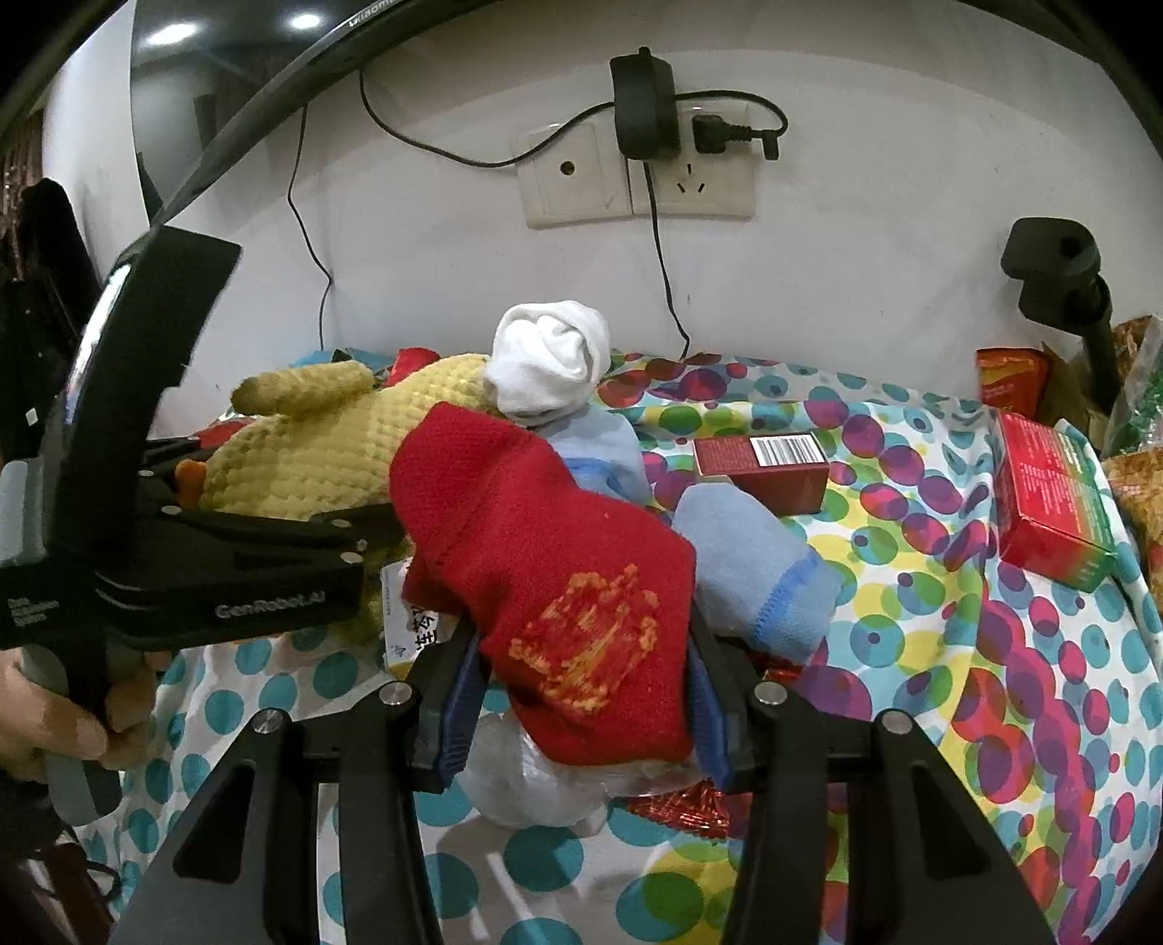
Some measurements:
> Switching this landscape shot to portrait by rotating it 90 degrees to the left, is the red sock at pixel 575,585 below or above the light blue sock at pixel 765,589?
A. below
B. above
A.
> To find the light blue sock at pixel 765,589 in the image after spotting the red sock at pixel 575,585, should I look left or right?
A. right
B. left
A.
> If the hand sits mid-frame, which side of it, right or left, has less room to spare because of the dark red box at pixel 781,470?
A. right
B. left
A.
